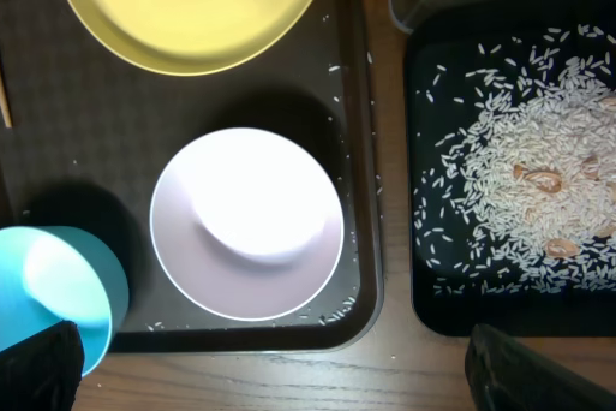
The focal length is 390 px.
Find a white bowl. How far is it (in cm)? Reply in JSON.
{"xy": [246, 221], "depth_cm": 27.9}
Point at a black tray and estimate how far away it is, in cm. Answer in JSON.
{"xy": [108, 115], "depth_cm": 28.4}
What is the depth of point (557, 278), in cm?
25.3
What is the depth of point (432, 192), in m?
0.26
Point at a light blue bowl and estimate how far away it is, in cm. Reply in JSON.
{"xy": [10, 316], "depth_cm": 30.8}
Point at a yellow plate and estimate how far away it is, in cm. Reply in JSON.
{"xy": [174, 36], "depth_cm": 26.2}
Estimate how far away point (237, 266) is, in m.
0.28
